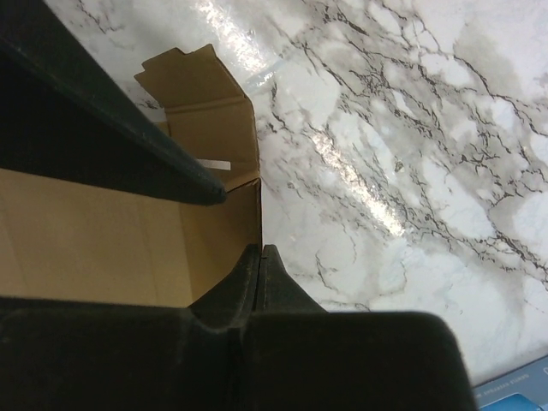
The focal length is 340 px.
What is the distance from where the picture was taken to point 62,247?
0.217 metres

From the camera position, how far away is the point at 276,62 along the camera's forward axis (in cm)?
19.3

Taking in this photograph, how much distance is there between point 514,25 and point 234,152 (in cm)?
18.2

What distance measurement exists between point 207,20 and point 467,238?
0.709ft

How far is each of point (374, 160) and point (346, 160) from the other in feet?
0.060

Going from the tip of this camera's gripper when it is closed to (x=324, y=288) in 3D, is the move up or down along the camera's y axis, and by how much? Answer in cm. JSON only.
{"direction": "down", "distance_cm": 3.7}

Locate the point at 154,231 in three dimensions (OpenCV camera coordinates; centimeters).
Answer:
(-8.0, 1.6, 22.1)

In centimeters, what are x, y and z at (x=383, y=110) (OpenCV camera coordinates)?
(6.5, -5.9, 20.4)

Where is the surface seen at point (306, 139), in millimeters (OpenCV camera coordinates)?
(18, -42, 206)

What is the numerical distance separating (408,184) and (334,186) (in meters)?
0.049

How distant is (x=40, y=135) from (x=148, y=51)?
131 mm

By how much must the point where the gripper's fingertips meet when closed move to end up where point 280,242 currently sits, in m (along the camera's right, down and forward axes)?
(0.009, 0.004, 0.074)

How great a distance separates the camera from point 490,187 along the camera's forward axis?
0.222 m

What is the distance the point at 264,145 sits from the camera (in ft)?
0.675

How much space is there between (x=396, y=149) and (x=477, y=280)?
0.117 m

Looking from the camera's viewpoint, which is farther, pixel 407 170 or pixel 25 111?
pixel 407 170

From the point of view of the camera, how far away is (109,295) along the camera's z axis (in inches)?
9.08

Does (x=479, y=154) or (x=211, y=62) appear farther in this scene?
(x=479, y=154)

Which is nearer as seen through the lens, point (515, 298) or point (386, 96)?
point (386, 96)

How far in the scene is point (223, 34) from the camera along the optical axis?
18.8 cm

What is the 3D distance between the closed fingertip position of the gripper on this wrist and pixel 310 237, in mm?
80

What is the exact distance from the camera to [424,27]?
0.193 m

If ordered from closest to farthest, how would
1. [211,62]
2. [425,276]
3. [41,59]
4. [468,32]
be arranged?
[41,59] → [211,62] → [468,32] → [425,276]

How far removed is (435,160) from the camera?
0.214 m

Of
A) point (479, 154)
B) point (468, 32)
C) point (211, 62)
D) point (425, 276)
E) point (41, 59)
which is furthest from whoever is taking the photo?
point (425, 276)

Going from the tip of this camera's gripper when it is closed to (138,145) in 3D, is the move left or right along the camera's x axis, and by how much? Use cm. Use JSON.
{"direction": "left", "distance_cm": 2.8}

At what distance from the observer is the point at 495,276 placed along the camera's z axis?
0.240 metres
